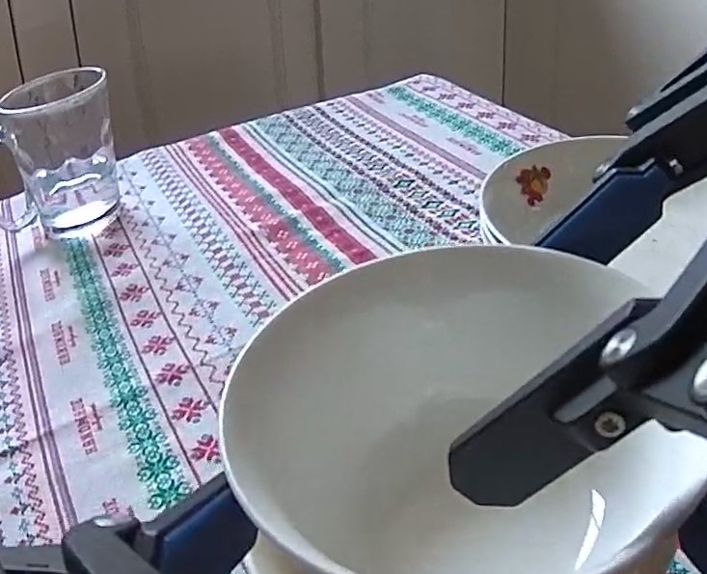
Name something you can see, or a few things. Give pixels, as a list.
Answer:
- glass mug (60,152)

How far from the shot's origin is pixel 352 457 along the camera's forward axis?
17.8 centimetres

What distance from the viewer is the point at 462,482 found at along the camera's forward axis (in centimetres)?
13.4

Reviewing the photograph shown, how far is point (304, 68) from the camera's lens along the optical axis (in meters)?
1.128

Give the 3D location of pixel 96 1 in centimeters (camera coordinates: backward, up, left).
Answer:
(-92.4, 40.2, 37.7)

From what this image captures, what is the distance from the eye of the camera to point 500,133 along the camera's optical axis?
1.788 ft

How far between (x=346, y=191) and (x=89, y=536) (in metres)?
0.401

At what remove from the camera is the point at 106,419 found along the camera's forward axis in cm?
31.6

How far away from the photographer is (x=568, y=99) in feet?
3.869

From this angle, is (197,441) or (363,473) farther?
(197,441)

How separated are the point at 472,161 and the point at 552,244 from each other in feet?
1.084

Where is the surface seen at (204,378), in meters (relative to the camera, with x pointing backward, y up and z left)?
(-0.334, -0.043, 0.071)

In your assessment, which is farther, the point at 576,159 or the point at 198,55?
the point at 198,55

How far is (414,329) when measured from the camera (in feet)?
0.636

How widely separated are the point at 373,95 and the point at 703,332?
1.879 ft

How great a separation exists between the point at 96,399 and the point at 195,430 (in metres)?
0.059

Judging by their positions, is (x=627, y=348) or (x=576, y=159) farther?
(x=576, y=159)

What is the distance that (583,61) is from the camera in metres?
1.117
